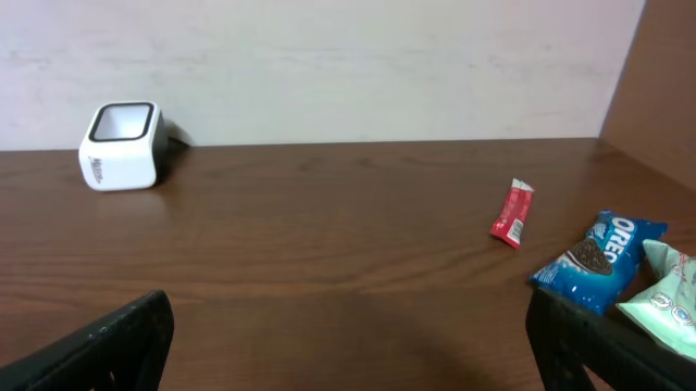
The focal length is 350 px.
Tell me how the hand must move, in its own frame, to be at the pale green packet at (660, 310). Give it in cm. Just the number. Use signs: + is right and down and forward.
24.6, 12.5, 14.2

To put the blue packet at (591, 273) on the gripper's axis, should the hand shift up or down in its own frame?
down

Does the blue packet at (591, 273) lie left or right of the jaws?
right

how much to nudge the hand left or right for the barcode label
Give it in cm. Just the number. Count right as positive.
19.2

